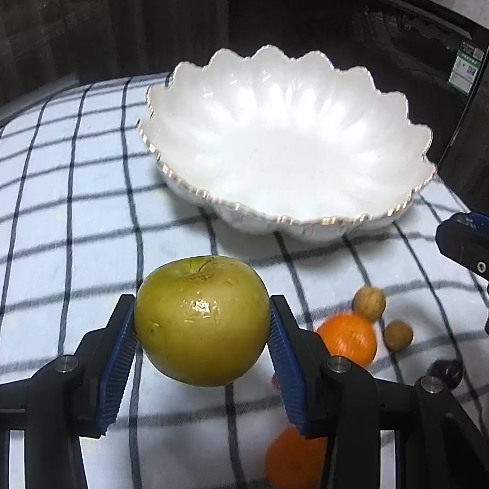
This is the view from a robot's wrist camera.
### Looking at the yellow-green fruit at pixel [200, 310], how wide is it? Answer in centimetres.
4.3 centimetres

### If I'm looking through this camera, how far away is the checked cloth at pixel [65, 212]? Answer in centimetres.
30.2 centimetres

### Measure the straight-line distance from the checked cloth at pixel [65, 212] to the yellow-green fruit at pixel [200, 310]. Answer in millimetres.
250 millimetres

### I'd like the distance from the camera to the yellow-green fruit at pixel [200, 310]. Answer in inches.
3.6 inches

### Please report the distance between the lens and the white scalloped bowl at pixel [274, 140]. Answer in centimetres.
35.2 centimetres

